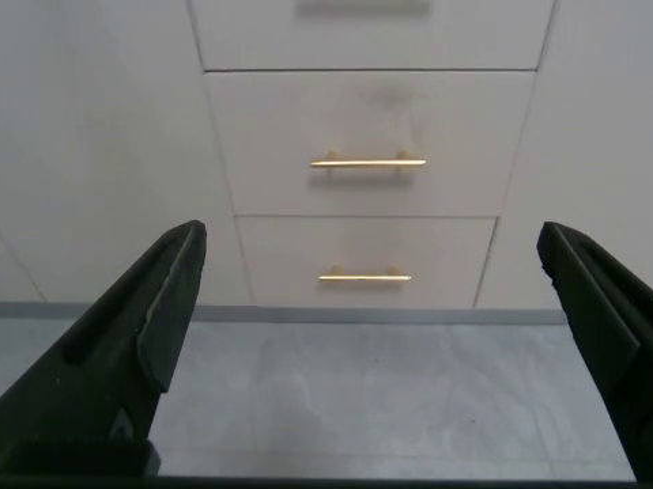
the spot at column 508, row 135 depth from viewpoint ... 23.9in
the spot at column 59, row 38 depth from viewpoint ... 21.4in
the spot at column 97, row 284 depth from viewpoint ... 34.3in
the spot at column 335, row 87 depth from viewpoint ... 22.4in
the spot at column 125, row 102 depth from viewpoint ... 23.4in
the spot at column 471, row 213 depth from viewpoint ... 27.8in
